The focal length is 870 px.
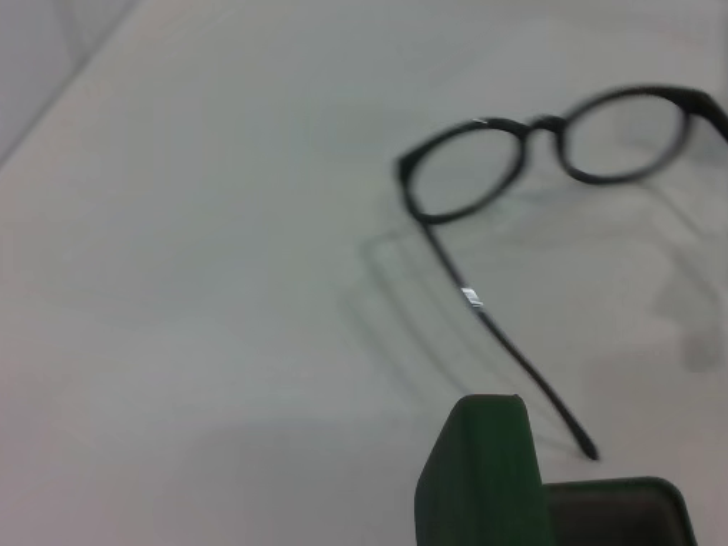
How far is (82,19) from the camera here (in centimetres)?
50.5

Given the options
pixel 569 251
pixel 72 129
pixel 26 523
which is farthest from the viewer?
pixel 72 129

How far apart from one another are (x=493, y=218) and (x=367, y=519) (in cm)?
16.5

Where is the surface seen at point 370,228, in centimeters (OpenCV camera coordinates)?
(0.3, -2.1, 41.8)

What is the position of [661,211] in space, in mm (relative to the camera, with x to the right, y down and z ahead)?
(138, -29, 415)

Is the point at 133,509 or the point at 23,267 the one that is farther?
the point at 23,267

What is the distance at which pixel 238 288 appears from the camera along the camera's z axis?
0.396 m

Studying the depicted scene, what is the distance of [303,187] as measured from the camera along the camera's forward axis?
0.441 meters

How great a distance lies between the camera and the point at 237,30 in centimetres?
54.1

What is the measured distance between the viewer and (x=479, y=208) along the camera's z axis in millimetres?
423

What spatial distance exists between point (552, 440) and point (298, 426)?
9.7 cm

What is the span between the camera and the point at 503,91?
486mm

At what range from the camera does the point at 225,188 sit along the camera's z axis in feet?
1.452

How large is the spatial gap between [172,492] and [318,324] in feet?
0.311

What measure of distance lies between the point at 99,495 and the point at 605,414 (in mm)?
195

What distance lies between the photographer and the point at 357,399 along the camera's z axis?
0.352 metres

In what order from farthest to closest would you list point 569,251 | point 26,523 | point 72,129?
point 72,129 → point 569,251 → point 26,523

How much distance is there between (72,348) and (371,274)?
0.136m

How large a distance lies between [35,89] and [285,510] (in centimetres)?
28.6

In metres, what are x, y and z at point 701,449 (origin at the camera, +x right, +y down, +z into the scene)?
(0.124, 0.065, 0.330)

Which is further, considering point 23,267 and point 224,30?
point 224,30

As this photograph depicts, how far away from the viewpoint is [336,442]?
1.114ft

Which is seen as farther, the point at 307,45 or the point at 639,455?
the point at 307,45
